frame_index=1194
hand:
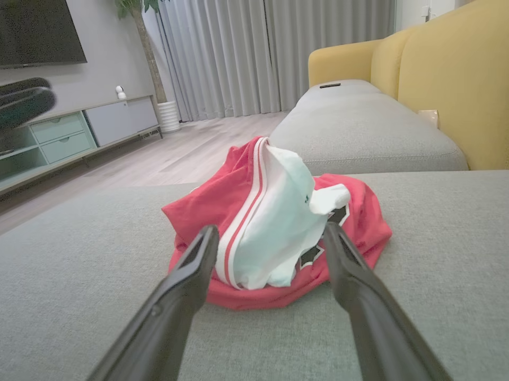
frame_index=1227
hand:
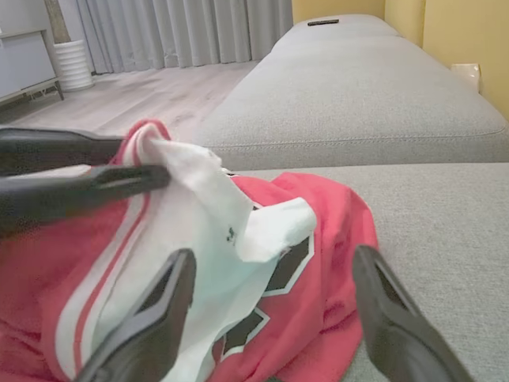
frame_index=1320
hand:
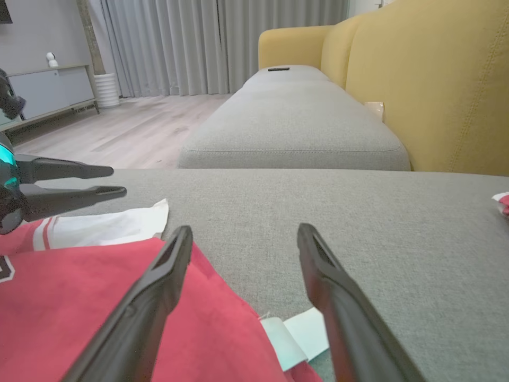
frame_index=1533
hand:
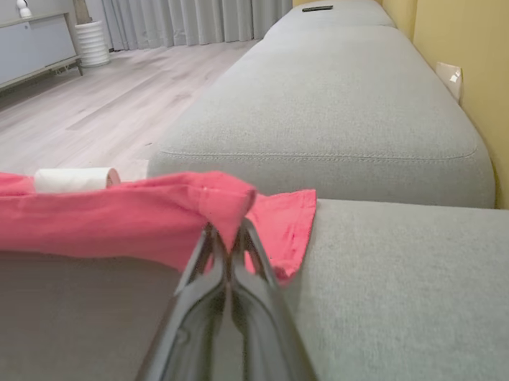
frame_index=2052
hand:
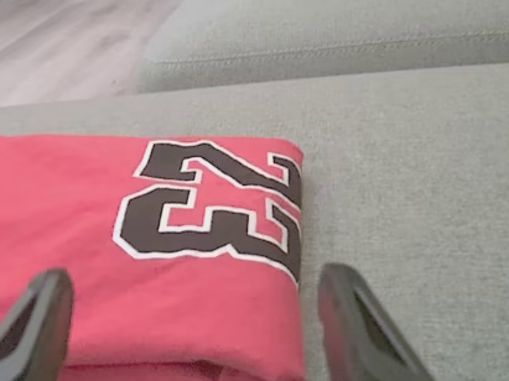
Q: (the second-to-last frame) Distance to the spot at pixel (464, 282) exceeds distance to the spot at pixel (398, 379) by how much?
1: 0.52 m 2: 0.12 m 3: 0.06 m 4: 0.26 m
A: 3
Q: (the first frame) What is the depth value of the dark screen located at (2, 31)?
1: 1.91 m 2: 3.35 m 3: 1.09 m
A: 1
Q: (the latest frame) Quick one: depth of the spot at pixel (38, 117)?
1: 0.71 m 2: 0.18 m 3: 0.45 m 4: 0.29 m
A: 3
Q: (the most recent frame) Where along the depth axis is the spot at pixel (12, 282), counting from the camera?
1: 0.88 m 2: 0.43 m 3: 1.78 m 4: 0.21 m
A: 4
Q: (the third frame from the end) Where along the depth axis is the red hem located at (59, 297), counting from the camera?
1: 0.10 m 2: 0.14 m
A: 2
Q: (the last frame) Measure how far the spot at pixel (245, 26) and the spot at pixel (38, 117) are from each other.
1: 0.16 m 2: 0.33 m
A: 2
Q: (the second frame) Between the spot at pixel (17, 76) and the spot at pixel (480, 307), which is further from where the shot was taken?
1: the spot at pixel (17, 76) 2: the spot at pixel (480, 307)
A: 1
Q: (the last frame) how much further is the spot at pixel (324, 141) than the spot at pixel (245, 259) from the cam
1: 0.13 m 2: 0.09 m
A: 1
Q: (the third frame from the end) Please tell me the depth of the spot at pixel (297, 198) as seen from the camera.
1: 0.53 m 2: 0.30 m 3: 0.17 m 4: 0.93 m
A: 2
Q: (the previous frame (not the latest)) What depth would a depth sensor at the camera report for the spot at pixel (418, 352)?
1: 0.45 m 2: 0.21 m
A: 2
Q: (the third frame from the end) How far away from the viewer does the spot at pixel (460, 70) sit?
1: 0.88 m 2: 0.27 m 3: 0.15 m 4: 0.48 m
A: 4
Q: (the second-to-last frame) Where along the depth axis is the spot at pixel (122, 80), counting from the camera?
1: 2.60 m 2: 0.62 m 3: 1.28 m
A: 1
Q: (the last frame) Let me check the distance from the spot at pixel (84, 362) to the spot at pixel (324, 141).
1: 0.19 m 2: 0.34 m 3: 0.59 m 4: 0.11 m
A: 1
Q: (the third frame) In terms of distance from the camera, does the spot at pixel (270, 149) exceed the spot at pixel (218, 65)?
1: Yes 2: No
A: 2
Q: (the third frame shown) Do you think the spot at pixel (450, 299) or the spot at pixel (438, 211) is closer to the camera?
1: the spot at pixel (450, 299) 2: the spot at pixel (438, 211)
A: 1
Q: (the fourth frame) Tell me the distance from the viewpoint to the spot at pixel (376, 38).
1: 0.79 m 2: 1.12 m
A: 2
